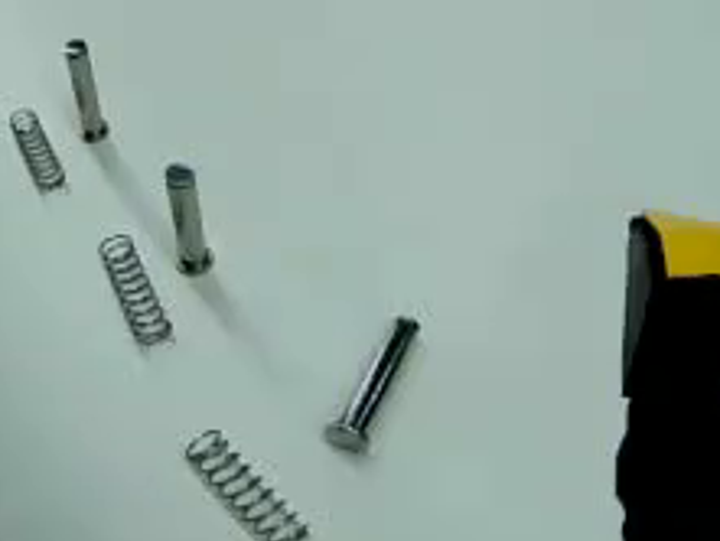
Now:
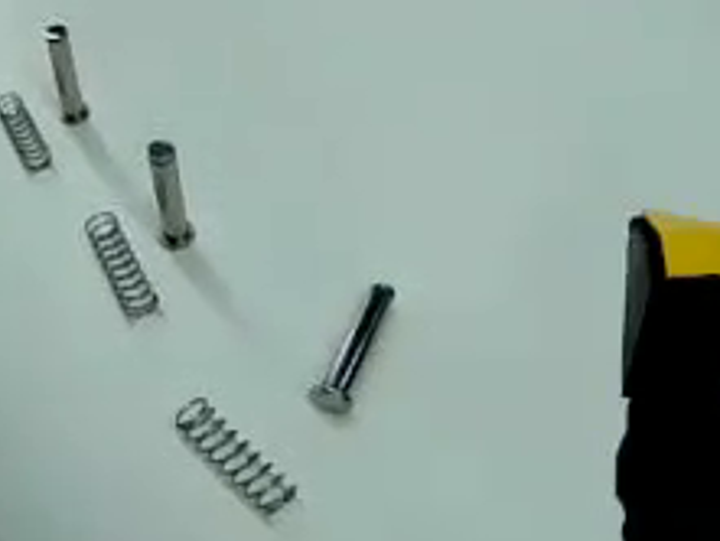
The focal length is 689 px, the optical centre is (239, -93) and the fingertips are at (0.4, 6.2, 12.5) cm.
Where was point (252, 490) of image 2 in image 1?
[264, 526]
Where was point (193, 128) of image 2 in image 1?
[214, 150]
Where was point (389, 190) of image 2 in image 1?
[413, 215]
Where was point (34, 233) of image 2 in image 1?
[46, 251]
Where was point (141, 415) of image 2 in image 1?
[152, 442]
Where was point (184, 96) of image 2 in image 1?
[205, 115]
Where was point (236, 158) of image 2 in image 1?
[256, 180]
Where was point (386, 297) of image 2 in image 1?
[410, 331]
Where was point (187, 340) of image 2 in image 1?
[200, 368]
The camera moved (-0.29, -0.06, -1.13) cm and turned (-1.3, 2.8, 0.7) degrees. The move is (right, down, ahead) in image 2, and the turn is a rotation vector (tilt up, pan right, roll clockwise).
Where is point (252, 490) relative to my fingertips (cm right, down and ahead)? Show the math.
Match in image 1: (264, 526)
Lens distortion: too large to triangulate
Depth ≈ 17.3 cm
Right of the camera ≈ 0.4 cm
Down from the camera ≈ 20.0 cm
Offset = (right, down, depth) − fingertips = (0.4, 20.0, 17.3) − (0.4, 6.2, 12.5) = (0.0, 13.8, 4.8) cm
Between the fingers? no
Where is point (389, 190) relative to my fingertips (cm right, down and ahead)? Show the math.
Match in image 1: (413, 215)
Lens distortion: too large to triangulate
Depth ≈ 30.4 cm
Right of the camera ≈ 7.1 cm
Down from the camera ≈ 13.5 cm
Offset = (right, down, depth) − fingertips = (7.1, 13.5, 30.4) − (0.4, 6.2, 12.5) = (6.7, 7.3, 17.9) cm
Between the fingers? no
